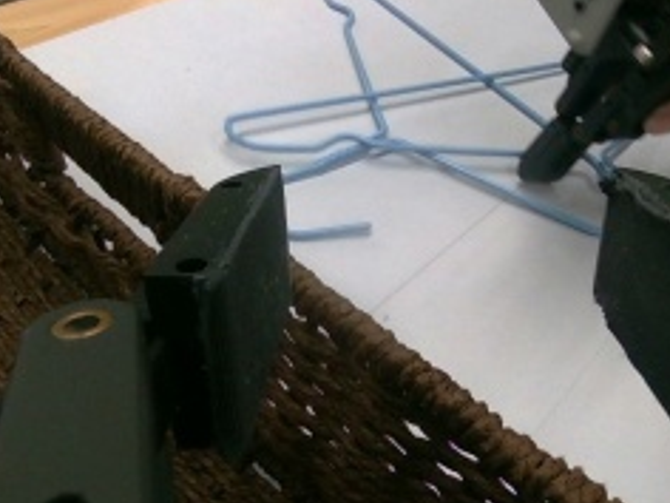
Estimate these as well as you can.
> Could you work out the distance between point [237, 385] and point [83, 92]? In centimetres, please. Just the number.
35.5
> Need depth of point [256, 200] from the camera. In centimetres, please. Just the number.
10.2
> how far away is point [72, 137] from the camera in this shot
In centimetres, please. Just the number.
21.3
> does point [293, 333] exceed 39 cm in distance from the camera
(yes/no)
No.
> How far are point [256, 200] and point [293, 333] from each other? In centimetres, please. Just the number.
7.3
